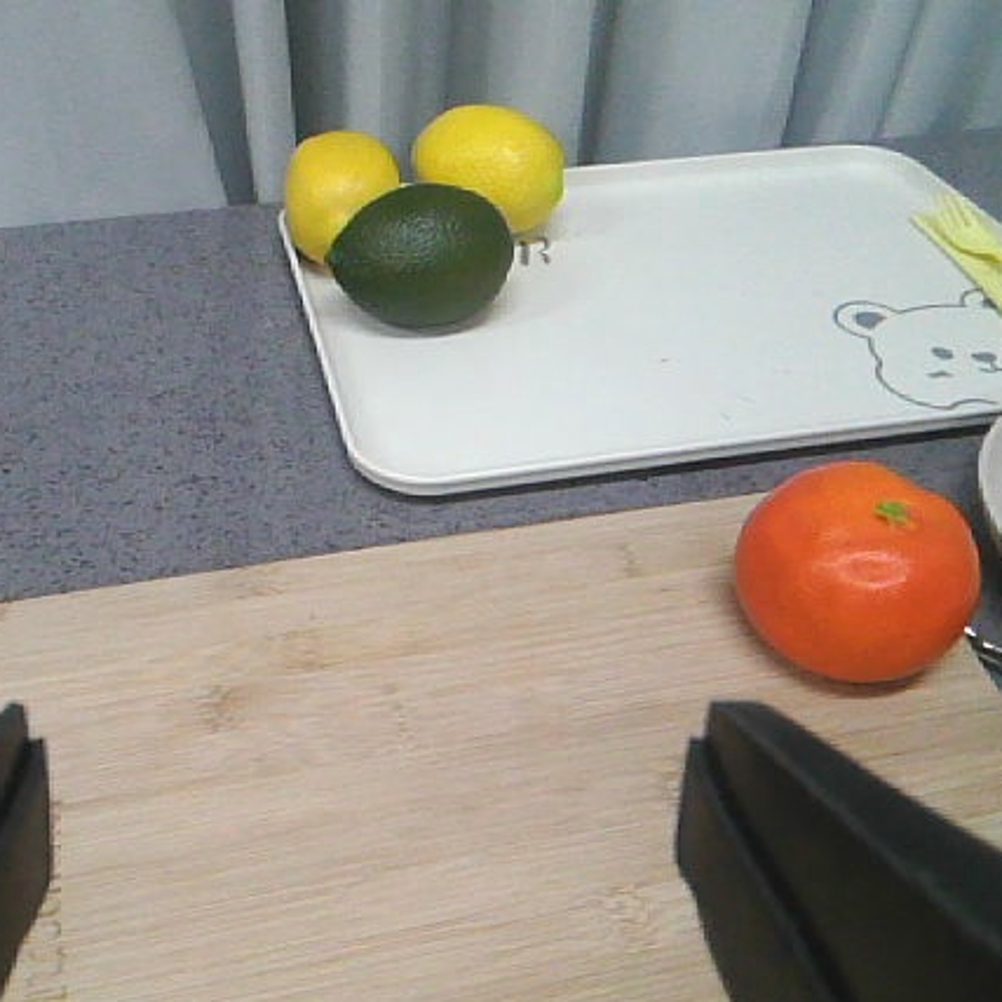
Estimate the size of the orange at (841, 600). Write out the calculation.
Real size ≈ 6.9 cm
Opposite edges: (804, 673), (906, 479)
Apparent size = √((906 - 804)² + (673 - 479)²) = 219 px
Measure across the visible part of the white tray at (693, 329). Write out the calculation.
Real size ≈ 34.0 cm
Opposite edges: (317, 357), (969, 271)
Apparent size = √((969 - 317)² + (357 - 271)²) = 658 px
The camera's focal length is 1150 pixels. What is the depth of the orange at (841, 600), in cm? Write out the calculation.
Depth = focal length × real size / apparent size = 1150 × 6.9 / 219 = 36.2 cm
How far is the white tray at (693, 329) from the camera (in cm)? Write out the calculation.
Depth = focal length × real size / apparent size = 1150 × 34.0 / 658 = 59.4 cm
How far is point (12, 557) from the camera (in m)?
0.435
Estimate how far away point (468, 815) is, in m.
0.335
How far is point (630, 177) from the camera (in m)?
0.668
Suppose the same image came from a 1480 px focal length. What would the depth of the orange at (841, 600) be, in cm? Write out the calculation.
Depth = focal length × real size / apparent size = 1480 × 6.9 / 219 = 46.6 cm
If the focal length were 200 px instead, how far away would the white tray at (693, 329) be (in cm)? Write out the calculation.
Depth = focal length × real size / apparent size = 200 × 34.0 / 658 = 10.3 cm
